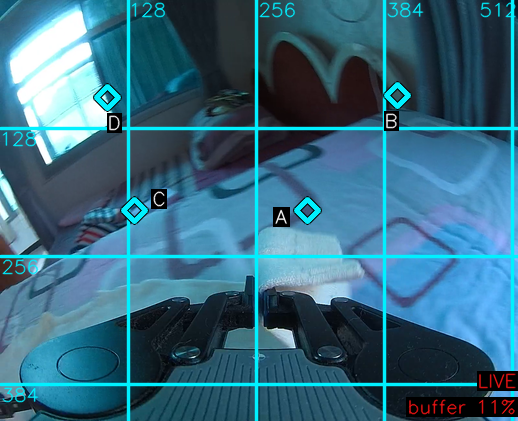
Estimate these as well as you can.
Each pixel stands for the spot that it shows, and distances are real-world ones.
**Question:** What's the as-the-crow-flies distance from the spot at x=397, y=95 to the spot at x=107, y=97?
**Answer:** about 1.984 m

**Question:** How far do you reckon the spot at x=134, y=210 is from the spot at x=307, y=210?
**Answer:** about 1.007 m

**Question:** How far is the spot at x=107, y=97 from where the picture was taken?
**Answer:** about 1.472 m

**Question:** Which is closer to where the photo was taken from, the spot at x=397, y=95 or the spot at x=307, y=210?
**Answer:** the spot at x=307, y=210

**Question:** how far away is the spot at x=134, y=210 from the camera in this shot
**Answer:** about 1.084 m

